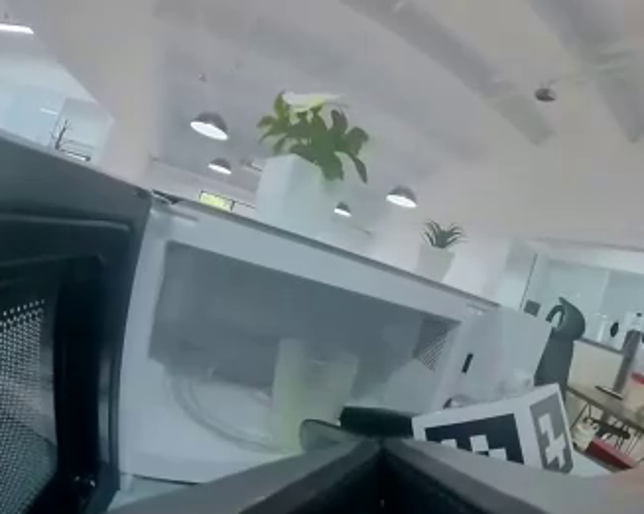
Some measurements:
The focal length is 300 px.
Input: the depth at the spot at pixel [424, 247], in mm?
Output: I'd say 396 millimeters.
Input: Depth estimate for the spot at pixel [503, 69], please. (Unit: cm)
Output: Roughly 264.4 centimeters from the viewpoint.
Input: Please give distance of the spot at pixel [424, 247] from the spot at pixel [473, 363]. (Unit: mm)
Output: It comes to 174 millimeters.
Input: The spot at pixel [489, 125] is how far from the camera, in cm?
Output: 357.1 centimeters, roughly.
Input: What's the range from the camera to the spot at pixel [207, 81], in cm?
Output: It's roughly 433.2 centimeters from the lens.
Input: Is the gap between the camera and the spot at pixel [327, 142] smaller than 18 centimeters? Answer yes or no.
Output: no
